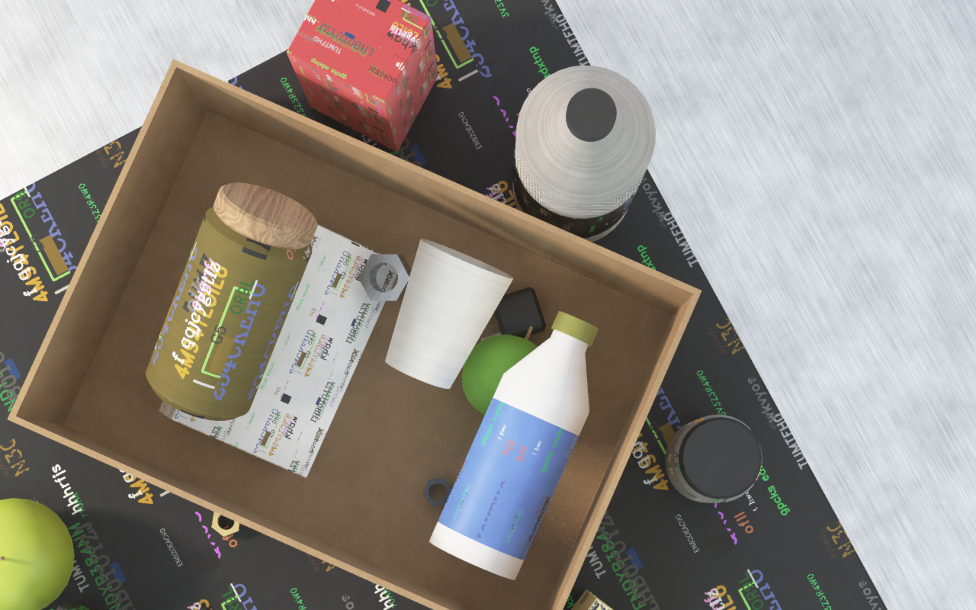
Q1. What's the z-distance of the bottle located at (582, 149) from the camera? Roughly is fine. Write numbers in words.
A1. One hundred thirty-nine centimetres

Q2. how far apart the jar located at (714, 459) and the nut located at (428, 486)
Roughly is fine. Write numbers in words.
A2. Twenty-two centimetres

Q3. How far from pixel (516, 107) is the box located at (366, 65)? Roughly is fine. Write numbers in words.
A3. Twenty-three centimetres

Q4. Please tell me the depth of pixel (746, 481) as seen from the camera. Roughly is fine. Write numbers in words.
A4. One hundred fifty-four centimetres

Q5. Taking depth into account, what's the distance between pixel (181, 285) and the bottle located at (582, 149)? Roughly is fine. Write numbers in words.
A5. Twenty-nine centimetres

Q6. Where along the depth axis is the nut located at (428, 486), counting from the camera? Roughly is fine. Write numbers in words.
A6. One hundred sixty-four centimetres

Q7. Depth estimate for the box located at (366, 65), please. Roughly is fine. Write numbers in words.
A7. One hundred forty-seven centimetres

Q8. Let me know the depth of the jar located at (714, 459). Roughly is fine. Write numbers in words.
A8. One hundred fifty-four centimetres

